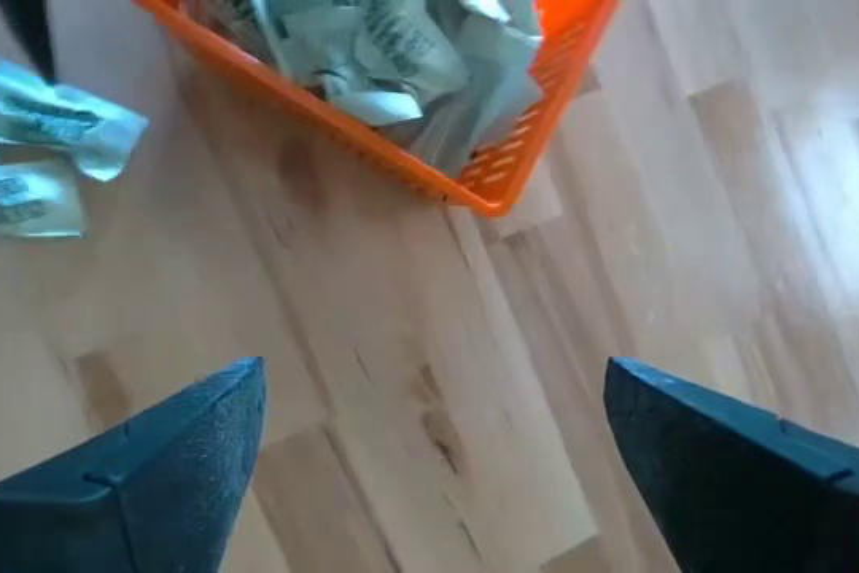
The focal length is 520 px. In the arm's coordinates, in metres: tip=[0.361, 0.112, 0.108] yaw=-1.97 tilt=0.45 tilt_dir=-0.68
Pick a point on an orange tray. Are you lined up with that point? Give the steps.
Orange tray: pixel (500, 164)
Where the gripper would land: (381, 351)
Offset right in the image ≈ 0.040 m
Offset up in the image ≈ 0.072 m
Image right, in the arm's axes = (cos(yaw), sin(yaw)) = (cos(-1.97), sin(-1.97)) = (-0.389, -0.921)
Image up, in the arm's axes = (-sin(yaw), cos(yaw)) = (0.921, -0.389)
Move = offset right * image right + offset up * image up = 0.040 * (-0.389, -0.921) + 0.072 * (0.921, -0.389) = (0.051, -0.065) m
New position = tip + move = (0.361, 0.112) + (0.051, -0.065) = (0.412, 0.047) m
Length of the move = sqrt(0.051^2 + (-0.065)^2) = 0.083 m
Lined up (within 0.02 m)? 0.083 >= 0.02, so no
